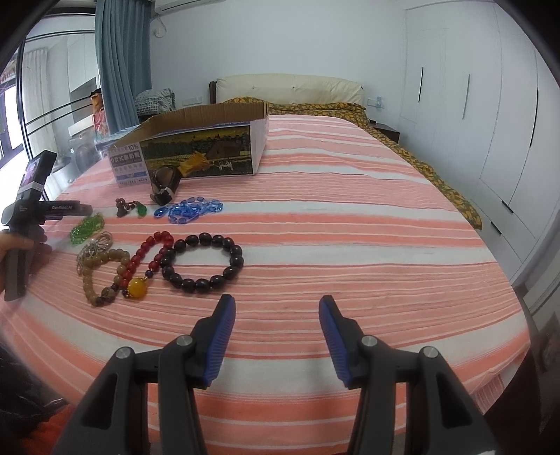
1. depth check: the spot at pixel <154, 400> vs the spot at pixel <306, 103>, which is farther
the spot at pixel <306, 103>
2. What is the depth separation between the spot at pixel <344, 253> and the spot at pixel <225, 133>, the farther of the two?
2.9 inches
3. please estimate depth for the spot at pixel <126, 299>
6.0 inches
